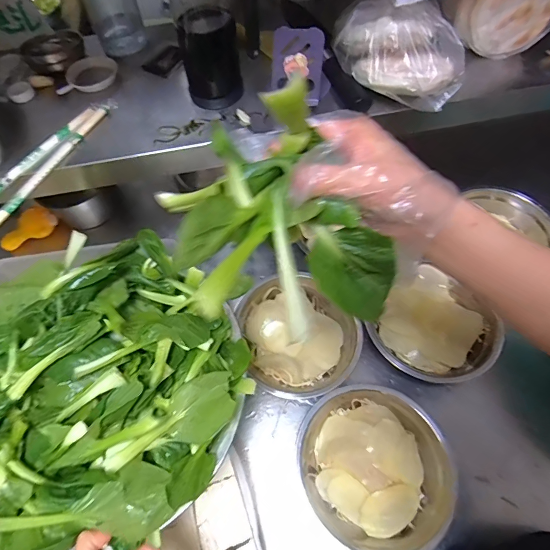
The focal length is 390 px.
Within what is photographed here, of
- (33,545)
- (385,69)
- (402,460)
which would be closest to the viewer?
(33,545)

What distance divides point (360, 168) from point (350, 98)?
27.9 centimetres

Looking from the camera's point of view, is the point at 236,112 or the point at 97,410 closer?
the point at 97,410

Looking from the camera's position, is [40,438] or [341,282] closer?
[341,282]

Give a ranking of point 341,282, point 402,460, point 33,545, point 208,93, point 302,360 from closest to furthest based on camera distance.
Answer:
point 341,282
point 33,545
point 208,93
point 402,460
point 302,360

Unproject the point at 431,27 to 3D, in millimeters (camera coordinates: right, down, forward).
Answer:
(176, -280, 424)

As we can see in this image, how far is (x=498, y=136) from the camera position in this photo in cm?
66.0

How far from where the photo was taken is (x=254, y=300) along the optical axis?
638mm

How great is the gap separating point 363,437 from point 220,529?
21.3 centimetres

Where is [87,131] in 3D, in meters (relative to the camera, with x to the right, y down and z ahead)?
(-0.240, -0.185, 0.470)

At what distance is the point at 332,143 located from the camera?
0.249 meters

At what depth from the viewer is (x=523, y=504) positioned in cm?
53.2

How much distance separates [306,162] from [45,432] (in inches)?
13.38

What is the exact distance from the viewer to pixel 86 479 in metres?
0.349

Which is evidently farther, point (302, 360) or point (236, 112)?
point (302, 360)

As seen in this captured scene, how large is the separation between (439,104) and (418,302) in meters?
0.279

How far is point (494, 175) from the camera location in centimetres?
75.3

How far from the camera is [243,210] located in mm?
223

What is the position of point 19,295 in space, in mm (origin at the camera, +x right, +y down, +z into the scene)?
(-299, 23, 440)

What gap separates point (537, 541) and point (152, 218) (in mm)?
822

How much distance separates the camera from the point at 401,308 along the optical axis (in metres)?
0.602

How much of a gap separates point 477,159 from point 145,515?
2.469ft

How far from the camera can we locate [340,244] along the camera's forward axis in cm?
27.5
